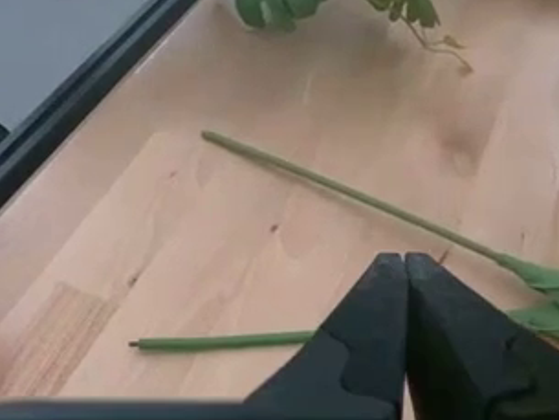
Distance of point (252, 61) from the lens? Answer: 40.2 cm
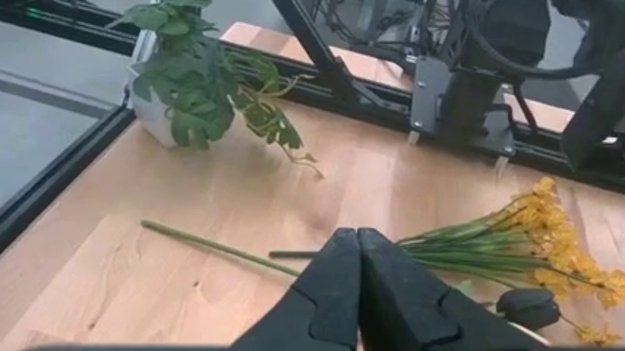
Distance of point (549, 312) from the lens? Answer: 36.0 cm
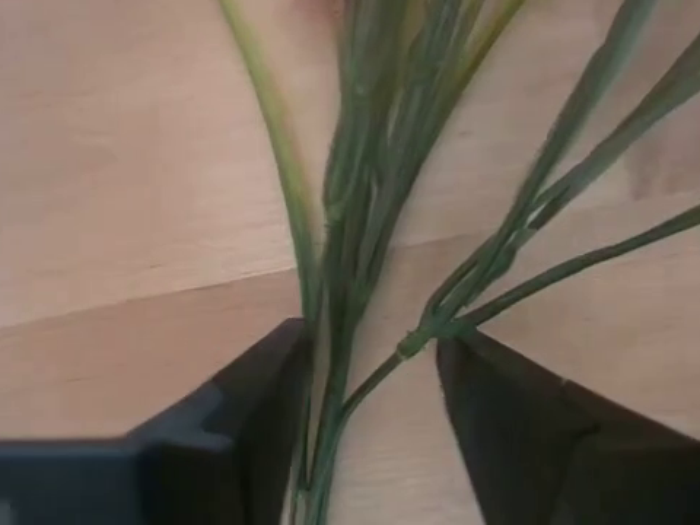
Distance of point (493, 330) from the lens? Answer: 11.3 cm
